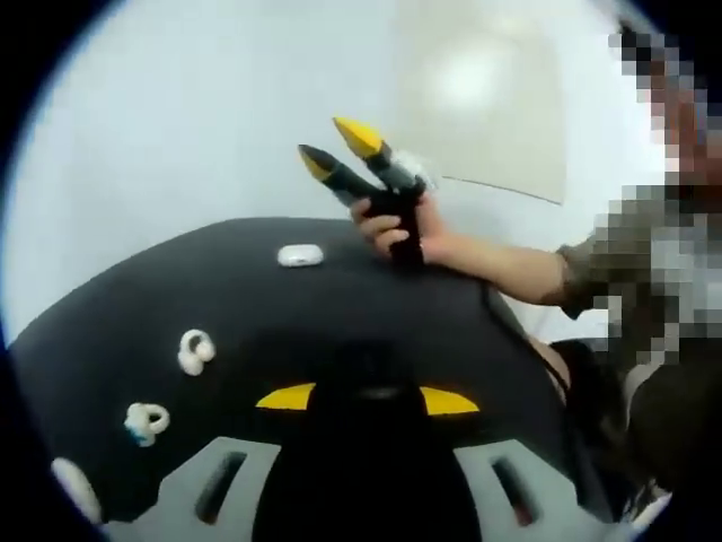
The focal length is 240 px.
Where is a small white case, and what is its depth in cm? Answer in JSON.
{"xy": [301, 258], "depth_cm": 29.5}
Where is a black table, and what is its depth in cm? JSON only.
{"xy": [371, 306], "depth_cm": 21.5}
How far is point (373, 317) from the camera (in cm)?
19.8
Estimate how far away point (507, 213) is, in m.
0.62
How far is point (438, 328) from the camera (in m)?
0.19
